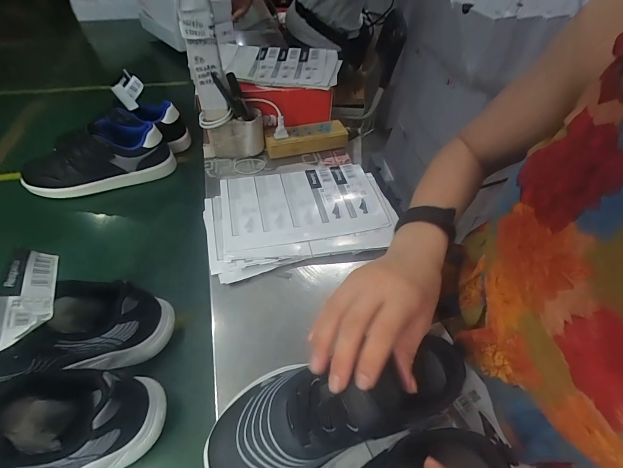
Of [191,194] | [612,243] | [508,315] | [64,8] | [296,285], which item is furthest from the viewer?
[64,8]

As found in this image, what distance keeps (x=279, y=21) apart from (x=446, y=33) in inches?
42.13

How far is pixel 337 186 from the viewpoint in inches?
19.51

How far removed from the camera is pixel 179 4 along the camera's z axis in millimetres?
400

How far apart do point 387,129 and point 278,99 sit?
5.000ft

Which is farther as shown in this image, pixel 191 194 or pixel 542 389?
pixel 191 194

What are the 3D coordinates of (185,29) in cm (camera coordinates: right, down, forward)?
(-17.0, -27.5, 41.5)

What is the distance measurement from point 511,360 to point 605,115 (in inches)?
7.32

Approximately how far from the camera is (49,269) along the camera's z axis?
311mm

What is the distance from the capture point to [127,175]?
0.534 m

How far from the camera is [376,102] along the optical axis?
3.520ft

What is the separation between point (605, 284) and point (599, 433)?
9.3 cm

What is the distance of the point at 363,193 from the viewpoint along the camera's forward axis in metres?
0.486

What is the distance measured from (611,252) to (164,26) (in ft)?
3.605

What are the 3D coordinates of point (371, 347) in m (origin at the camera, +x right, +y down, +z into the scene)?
(0.041, 0.078, 0.213)

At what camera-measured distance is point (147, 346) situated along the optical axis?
0.338 m

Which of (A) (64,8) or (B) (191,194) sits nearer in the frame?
(B) (191,194)

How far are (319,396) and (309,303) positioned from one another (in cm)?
15.8

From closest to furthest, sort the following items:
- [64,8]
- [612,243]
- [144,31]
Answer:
[612,243] → [144,31] → [64,8]

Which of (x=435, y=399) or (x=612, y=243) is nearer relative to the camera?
(x=612, y=243)

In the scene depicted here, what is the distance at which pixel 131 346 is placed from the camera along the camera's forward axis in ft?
1.078

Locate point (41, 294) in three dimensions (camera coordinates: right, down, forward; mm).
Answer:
(-253, 56, 289)

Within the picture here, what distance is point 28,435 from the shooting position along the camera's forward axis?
9.59 inches
